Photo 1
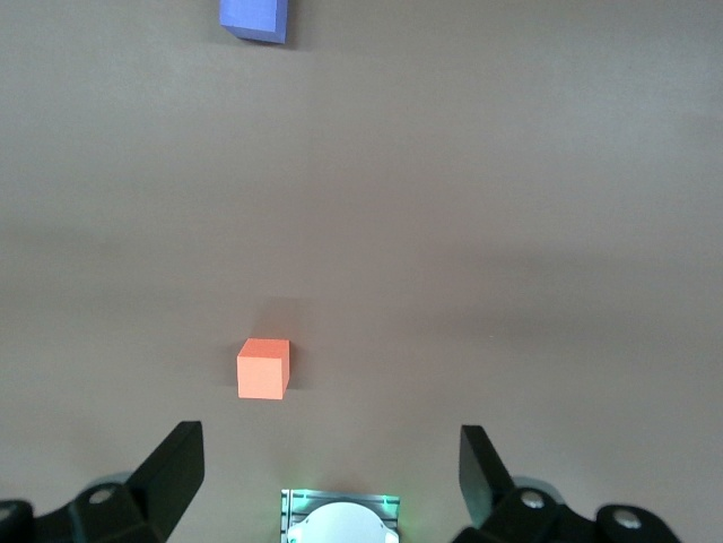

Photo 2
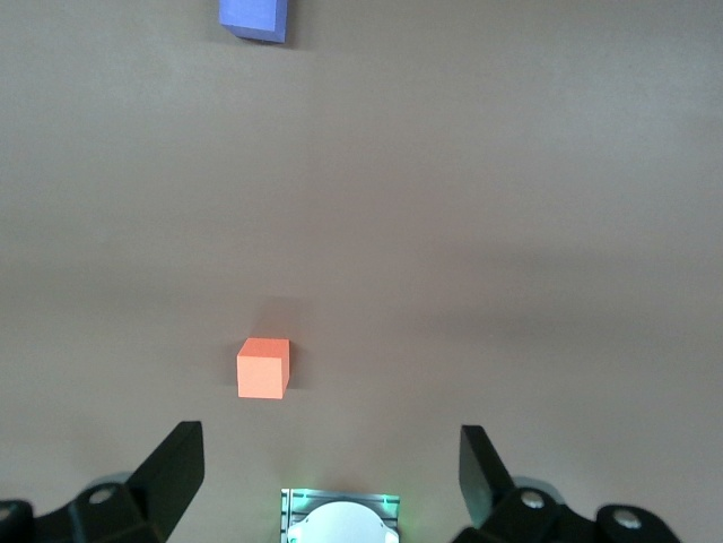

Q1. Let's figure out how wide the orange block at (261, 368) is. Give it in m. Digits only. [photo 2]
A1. 0.072

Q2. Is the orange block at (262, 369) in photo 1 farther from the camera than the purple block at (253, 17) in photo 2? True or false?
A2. True.

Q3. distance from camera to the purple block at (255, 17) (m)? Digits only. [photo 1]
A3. 0.460

